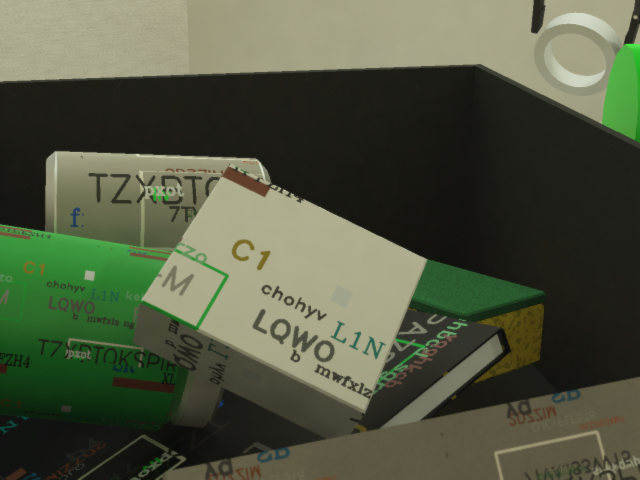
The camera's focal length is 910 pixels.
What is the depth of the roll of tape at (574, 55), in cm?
116.0
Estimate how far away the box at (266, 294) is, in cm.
31.7
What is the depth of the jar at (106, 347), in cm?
35.0
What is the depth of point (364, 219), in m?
0.660
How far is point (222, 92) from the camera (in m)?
0.600
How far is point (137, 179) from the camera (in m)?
0.441
